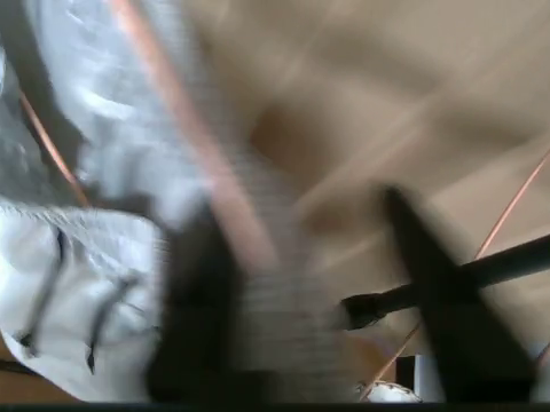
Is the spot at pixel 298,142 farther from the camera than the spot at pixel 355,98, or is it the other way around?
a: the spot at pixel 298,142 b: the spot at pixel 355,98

a

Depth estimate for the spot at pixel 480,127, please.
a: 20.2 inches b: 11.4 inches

a

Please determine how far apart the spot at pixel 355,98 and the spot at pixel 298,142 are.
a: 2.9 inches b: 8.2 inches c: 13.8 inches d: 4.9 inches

d

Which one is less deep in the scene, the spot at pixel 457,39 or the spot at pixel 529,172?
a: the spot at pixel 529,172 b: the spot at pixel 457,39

b

